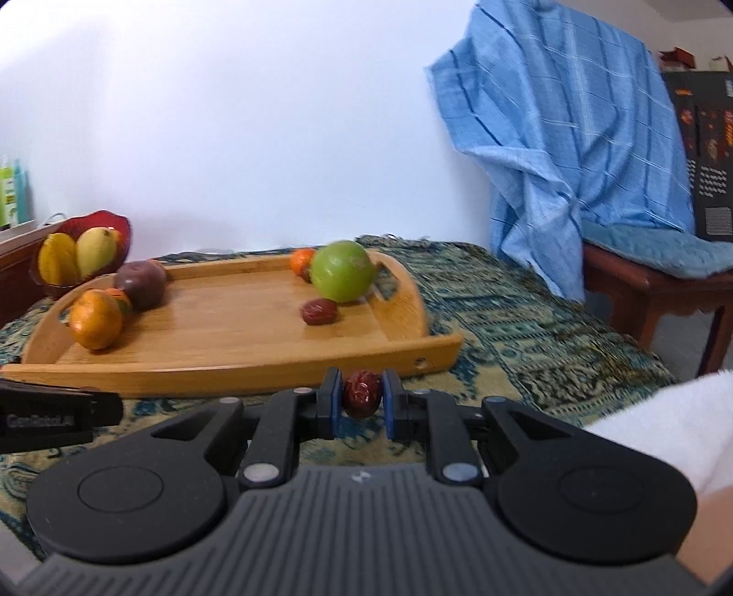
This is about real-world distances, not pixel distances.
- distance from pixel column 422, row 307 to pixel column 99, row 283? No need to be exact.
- about 37 centimeters
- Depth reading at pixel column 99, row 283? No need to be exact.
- about 33 centimeters
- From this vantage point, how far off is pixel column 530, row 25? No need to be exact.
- about 54 centimeters
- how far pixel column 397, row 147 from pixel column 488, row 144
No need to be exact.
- about 20 centimeters
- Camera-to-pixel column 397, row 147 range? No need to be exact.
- about 69 centimeters
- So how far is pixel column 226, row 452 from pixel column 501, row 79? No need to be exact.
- about 76 centimeters
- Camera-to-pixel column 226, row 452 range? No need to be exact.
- about 7 centimeters
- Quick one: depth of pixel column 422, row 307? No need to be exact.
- about 26 centimeters
